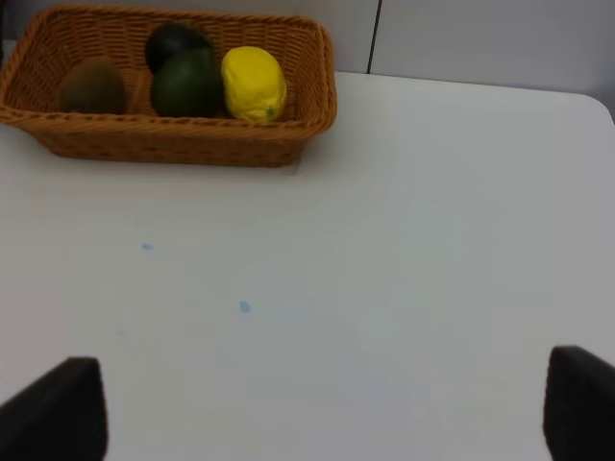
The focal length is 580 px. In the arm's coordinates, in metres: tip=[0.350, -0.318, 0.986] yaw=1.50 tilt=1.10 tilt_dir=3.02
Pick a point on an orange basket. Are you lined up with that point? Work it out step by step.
Orange basket: pixel (184, 144)
Spot straight below the gripper: below the picture
Offset right in the picture ≈ -0.091 m
Offset up in the picture ≈ 0.346 m
Picture right, in the arm's axes = (cos(yaw), sin(yaw)) = (cos(1.50), sin(1.50)) = (0.071, 0.997)
Picture up, in the arm's axes = (-sin(yaw), cos(yaw)) = (-0.997, 0.071)
Move = offset right × picture right + offset up × picture up = -0.091 × (0.071, 0.997) + 0.346 × (-0.997, 0.071) = (-0.351, -0.066) m
Goal = tip + move = (0.350, -0.318) + (-0.351, -0.066) = (-0.001, -0.384) m
Distance to move = √((-0.351)² + (-0.066)²) = 0.357 m
Lined up (within 0.02 m)? 0.357 ≥ 0.02, so no
